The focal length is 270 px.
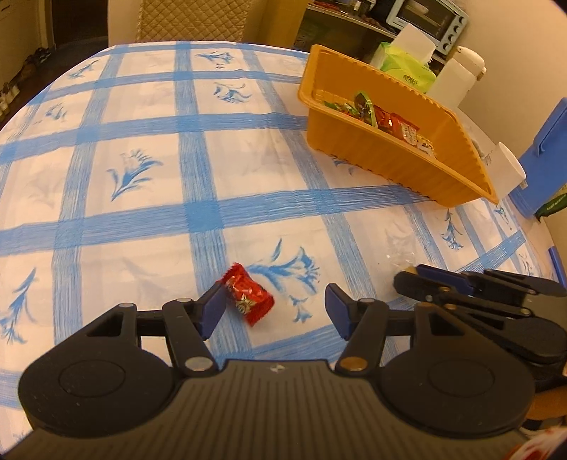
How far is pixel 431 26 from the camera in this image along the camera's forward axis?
32.69 inches

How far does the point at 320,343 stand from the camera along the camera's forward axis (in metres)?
0.173

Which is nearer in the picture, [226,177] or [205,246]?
[205,246]

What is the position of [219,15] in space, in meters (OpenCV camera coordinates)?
(-0.218, -0.797, 0.761)

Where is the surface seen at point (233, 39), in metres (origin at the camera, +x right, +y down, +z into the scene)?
(-0.174, -0.737, 0.861)

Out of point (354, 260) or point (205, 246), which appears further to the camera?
point (354, 260)

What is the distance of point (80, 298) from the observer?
0.463 feet

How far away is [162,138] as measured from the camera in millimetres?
234

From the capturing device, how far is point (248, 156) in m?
0.249

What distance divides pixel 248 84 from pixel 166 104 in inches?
4.66

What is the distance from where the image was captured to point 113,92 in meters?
0.256

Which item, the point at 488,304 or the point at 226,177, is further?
the point at 226,177

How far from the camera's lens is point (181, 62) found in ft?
1.067

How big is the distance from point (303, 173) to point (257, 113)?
100 millimetres

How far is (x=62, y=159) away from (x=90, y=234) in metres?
0.101

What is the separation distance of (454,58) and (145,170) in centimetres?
53.7

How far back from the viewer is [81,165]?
0.634 ft

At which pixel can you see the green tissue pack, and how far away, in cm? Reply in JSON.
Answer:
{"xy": [410, 70], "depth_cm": 43.9}
